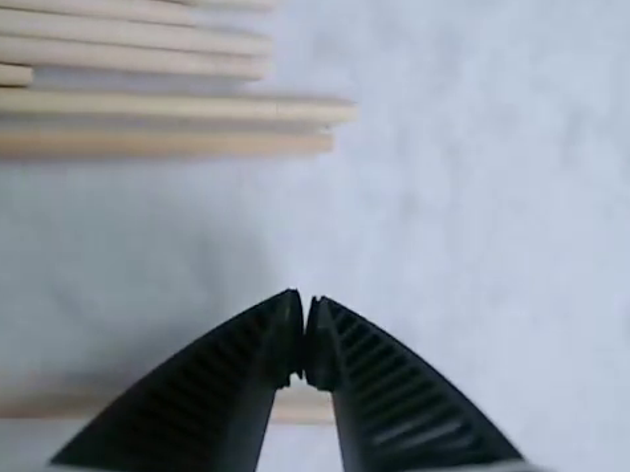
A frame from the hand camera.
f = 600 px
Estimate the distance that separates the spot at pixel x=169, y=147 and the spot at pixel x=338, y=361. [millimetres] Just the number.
62

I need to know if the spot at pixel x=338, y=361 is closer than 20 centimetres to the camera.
yes

